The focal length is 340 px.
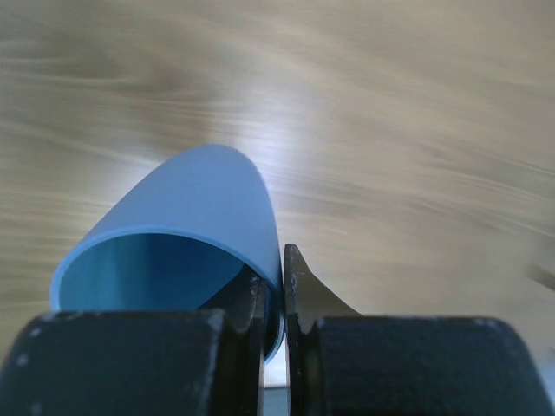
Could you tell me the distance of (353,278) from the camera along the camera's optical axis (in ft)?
1.153

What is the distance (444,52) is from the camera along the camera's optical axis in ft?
0.867

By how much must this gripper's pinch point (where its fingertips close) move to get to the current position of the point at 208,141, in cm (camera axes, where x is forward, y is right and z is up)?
(8.7, -4.8, 6.6)

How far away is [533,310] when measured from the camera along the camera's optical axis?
0.523 m

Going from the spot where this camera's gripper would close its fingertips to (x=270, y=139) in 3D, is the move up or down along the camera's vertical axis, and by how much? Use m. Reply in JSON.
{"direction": "up", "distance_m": 0.070}

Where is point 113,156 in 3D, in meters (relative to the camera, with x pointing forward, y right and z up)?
(0.220, -0.109, 0.035)

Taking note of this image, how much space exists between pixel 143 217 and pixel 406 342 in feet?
0.261

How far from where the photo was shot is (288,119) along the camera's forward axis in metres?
0.247

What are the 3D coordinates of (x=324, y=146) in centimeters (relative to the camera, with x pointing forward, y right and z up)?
(26.8, 3.5, 5.1)

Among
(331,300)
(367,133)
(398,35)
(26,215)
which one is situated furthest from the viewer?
(367,133)

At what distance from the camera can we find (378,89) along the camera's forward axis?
0.260m

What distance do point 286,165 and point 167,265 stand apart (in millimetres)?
138

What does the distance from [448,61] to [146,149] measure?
0.795ft

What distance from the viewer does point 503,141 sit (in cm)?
33.1

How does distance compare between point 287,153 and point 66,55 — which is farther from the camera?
point 287,153

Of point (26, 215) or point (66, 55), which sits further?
point (26, 215)

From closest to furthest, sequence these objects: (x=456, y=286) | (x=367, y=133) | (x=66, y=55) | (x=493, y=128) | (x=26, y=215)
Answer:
1. (x=66, y=55)
2. (x=26, y=215)
3. (x=367, y=133)
4. (x=493, y=128)
5. (x=456, y=286)

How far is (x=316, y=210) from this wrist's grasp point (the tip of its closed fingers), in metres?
0.150

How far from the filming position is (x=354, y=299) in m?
0.368

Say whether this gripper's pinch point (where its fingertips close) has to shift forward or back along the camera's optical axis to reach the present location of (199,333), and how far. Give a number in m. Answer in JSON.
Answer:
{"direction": "back", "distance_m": 0.116}

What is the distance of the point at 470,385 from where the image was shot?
0.098ft

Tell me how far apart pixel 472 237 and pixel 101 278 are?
1.272 feet

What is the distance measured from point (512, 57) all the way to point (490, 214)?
0.166m

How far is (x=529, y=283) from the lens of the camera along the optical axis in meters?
0.480

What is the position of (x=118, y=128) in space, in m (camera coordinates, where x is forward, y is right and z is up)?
(0.213, -0.103, 0.052)

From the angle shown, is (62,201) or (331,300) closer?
(331,300)

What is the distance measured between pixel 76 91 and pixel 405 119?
0.785 ft
